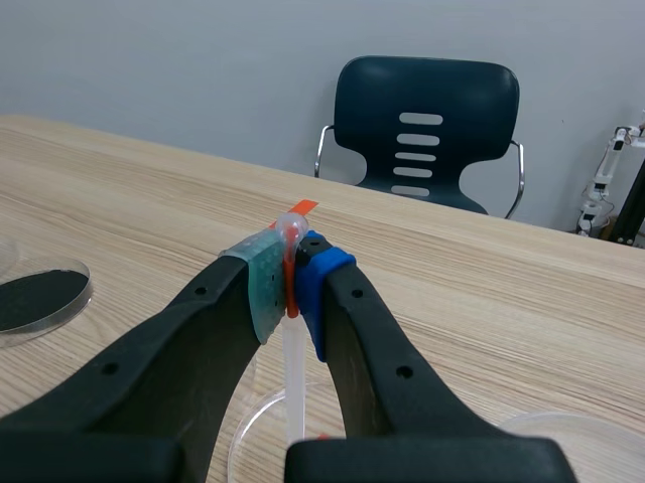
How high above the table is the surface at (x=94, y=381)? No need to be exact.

15cm

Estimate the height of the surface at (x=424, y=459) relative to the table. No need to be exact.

16cm

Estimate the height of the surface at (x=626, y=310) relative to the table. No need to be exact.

0cm

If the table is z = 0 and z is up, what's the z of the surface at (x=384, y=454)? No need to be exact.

16cm

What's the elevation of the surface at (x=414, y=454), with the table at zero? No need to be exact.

16cm

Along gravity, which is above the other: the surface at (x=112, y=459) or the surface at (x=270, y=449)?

The surface at (x=112, y=459)

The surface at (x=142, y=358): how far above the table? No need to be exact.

15cm

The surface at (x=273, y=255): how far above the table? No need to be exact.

14cm

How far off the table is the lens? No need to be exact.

21cm

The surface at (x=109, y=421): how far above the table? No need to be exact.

15cm

